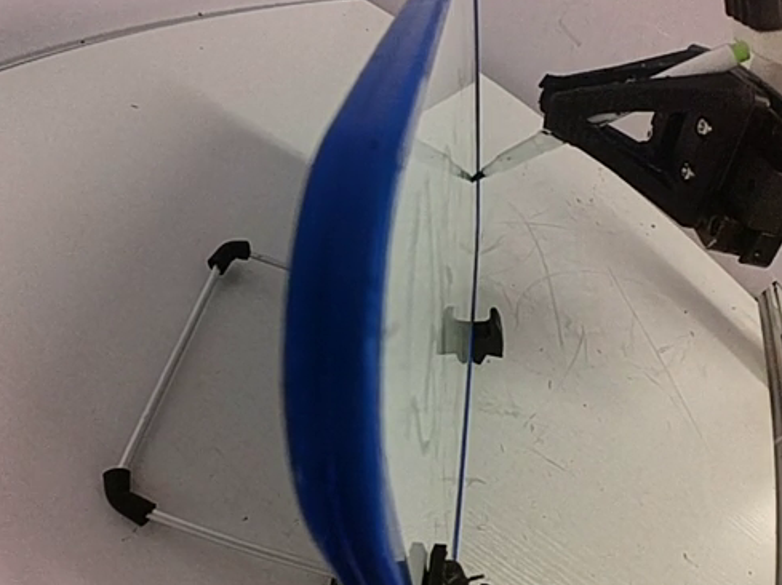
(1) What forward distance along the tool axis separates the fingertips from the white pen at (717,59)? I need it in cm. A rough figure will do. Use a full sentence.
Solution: Along the tool axis, the white pen at (717,59) sits beyond the tool tip by 15 centimeters.
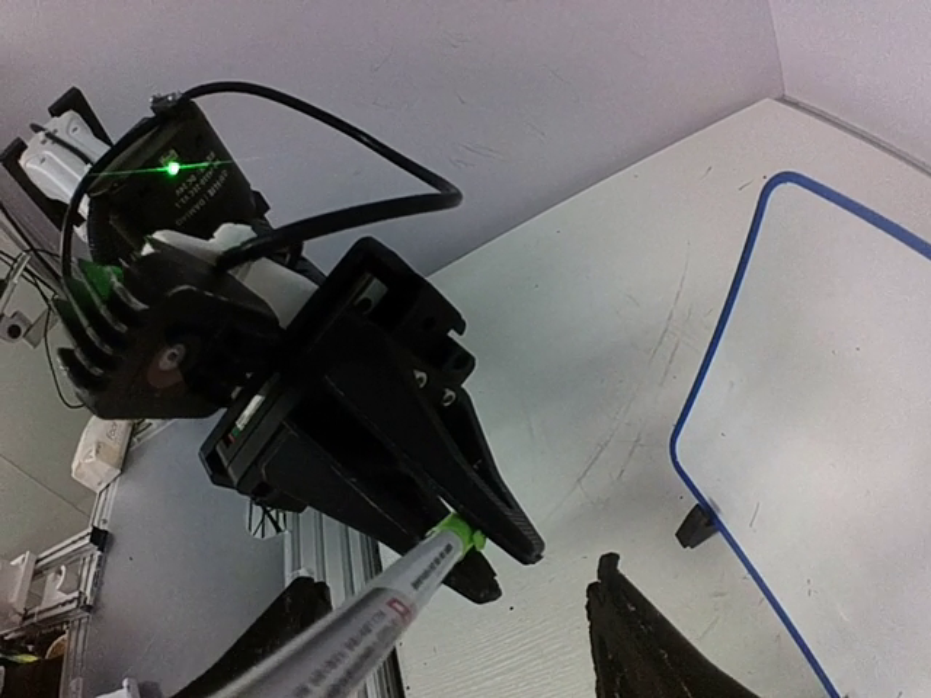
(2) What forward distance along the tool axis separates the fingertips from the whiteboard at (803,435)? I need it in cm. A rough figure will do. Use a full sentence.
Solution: Along the tool axis, the whiteboard at (803,435) sits beyond the tool tip by 11 centimeters.
